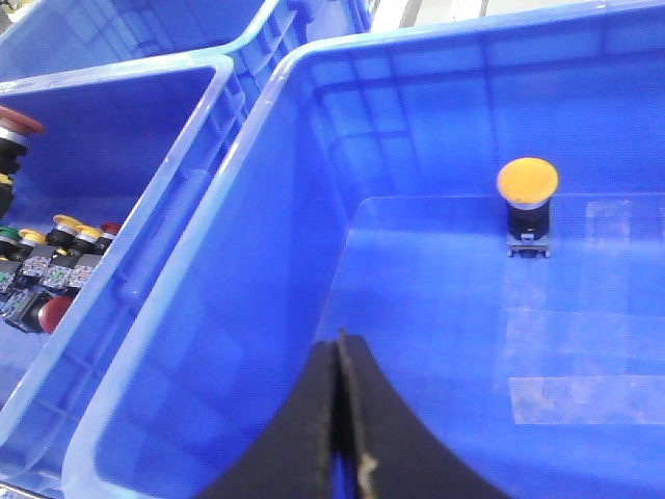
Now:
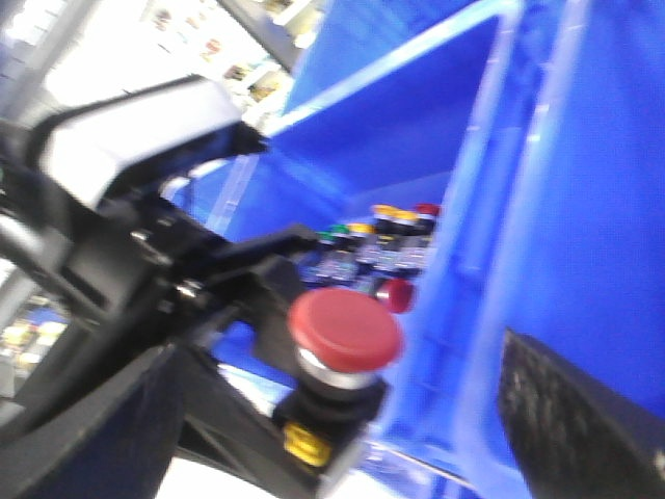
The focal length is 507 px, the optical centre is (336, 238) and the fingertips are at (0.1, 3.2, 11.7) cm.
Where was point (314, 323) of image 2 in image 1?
out of view
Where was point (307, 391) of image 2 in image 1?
out of view
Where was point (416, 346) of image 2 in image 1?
[49, 367]
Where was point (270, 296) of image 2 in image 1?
out of view
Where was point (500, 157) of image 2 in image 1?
[185, 194]
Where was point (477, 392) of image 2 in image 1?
[102, 415]
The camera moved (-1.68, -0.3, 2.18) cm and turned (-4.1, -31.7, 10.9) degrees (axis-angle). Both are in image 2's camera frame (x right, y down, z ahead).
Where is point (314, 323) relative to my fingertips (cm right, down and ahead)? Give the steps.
In image 1: out of view, so can't triangulate
Depth ≈ 15.8 cm
Right of the camera = (x − centre x) × depth / focal length = (314 − 336) × 15.8 / 507 = -0.7 cm
Down from the camera = (y − centre y) × depth / focal length = (323 − 238) × 15.8 / 507 = 2.6 cm
From the fingertips = (right, down, depth) − fingertips = (-0.7, 2.6, 15.8) − (0.1, 3.2, 11.7) = (-0.8, -0.6, 4.1) cm
Between the fingers? no
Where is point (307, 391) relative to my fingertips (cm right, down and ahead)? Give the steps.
In image 1: out of view, so can't triangulate
Depth ≈ 16.8 cm
Right of the camera = (x − centre x) × depth / focal length = (307 − 336) × 16.8 / 507 = -1.0 cm
Down from the camera = (y − centre y) × depth / focal length = (391 − 238) × 16.8 / 507 = 5.1 cm
From the fingertips = (right, down, depth) − fingertips = (-1.0, 5.1, 16.8) − (0.1, 3.2, 11.7) = (-1.1, 1.9, 5.1) cm
Between the fingers? no
